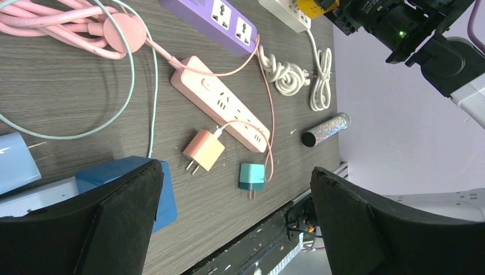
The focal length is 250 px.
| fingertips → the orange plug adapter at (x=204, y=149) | 186 mm |
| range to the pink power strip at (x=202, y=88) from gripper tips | 204 mm |
